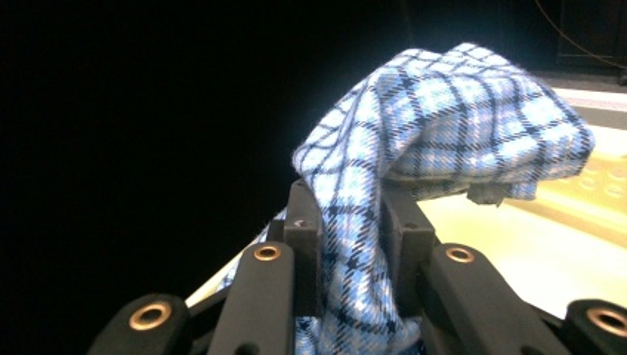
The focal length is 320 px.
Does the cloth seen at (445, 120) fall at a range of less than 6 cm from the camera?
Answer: no
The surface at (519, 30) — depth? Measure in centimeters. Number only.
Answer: 116.8
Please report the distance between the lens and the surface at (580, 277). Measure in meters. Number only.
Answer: 0.208
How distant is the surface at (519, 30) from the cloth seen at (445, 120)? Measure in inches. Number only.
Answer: 55.1
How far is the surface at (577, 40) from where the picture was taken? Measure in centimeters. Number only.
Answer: 112.2
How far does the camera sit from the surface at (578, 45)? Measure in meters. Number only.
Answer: 1.127
